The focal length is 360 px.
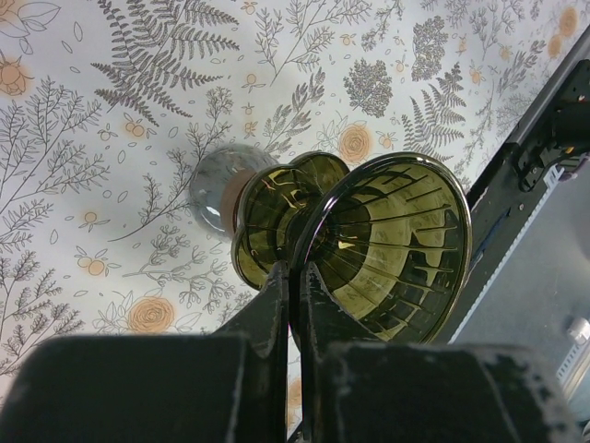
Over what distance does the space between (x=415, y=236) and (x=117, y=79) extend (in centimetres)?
24.5

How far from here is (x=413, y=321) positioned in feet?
0.623

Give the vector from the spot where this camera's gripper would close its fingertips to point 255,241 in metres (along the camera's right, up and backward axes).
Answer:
(-0.021, 0.010, -0.039)

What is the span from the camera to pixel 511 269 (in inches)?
22.14

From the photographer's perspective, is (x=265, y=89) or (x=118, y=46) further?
(x=265, y=89)

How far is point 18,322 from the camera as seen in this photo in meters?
0.278

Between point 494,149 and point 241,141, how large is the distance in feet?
1.159

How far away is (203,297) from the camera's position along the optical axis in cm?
34.3

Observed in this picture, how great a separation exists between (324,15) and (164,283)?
288mm

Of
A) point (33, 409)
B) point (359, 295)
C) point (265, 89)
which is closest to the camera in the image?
point (33, 409)

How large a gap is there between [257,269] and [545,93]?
532 millimetres

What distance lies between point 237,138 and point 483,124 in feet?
1.084

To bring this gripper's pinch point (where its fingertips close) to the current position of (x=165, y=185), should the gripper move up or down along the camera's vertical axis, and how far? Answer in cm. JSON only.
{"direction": "up", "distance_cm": 5.1}

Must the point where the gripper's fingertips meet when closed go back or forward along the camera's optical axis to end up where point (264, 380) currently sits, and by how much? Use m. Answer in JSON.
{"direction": "back", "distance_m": 0.101}

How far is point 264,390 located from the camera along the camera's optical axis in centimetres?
5.0

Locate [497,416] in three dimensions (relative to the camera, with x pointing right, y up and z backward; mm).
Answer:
(16, -16, -29)

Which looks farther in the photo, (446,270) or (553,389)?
(446,270)

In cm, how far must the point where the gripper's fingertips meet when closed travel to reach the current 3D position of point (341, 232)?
7.0

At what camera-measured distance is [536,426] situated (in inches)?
1.14

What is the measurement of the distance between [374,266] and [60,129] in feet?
0.804

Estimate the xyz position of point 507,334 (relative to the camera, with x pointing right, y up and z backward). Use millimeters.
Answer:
(346, -187, -599)

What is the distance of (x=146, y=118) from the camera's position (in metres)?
0.287

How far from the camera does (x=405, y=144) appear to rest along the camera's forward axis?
0.413 m

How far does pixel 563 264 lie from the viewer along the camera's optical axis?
636 millimetres

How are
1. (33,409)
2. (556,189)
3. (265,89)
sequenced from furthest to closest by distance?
(556,189) > (265,89) > (33,409)

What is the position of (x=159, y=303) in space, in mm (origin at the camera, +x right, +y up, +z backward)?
(-127, -73, -325)

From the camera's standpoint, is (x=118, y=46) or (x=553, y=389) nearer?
(x=553, y=389)
